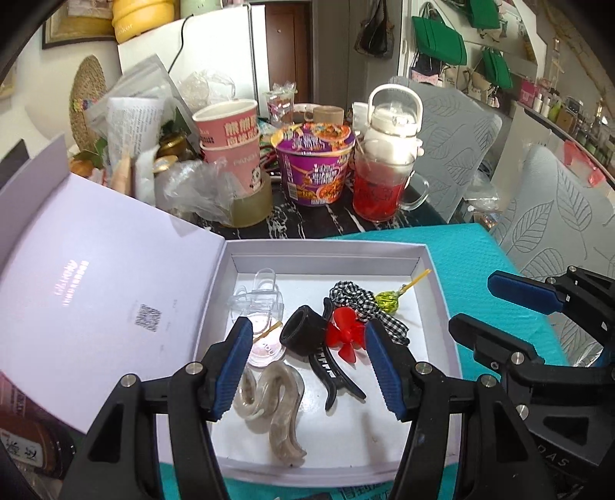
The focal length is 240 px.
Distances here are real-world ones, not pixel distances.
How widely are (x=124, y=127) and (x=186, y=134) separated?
0.146 m

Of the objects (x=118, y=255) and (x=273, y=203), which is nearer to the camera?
(x=118, y=255)

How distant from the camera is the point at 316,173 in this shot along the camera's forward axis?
0.329 meters

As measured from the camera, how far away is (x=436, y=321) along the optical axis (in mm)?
203

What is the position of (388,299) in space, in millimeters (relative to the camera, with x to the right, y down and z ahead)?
(84, 39, 228)

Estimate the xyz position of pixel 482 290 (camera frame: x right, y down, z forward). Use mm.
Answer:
(241, 41, 256)

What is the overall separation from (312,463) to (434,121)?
78.9 centimetres

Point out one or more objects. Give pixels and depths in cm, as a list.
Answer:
- dark marbled table [319, 221]: 36.1 cm
- white kettle [392, 115]: 30.4 cm
- instant noodle bowl [313, 162]: 31.3 cm

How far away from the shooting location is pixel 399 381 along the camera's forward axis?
2.64 inches

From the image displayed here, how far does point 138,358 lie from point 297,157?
302 mm

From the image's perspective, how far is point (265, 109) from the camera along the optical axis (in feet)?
2.333

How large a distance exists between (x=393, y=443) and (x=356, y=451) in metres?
0.036

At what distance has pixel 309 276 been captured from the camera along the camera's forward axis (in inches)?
10.86

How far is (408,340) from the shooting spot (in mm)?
211

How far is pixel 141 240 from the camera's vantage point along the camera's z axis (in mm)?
181

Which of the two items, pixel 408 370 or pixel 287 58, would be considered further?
pixel 287 58

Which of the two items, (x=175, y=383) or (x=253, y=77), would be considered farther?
(x=253, y=77)

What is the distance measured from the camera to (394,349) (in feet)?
0.279
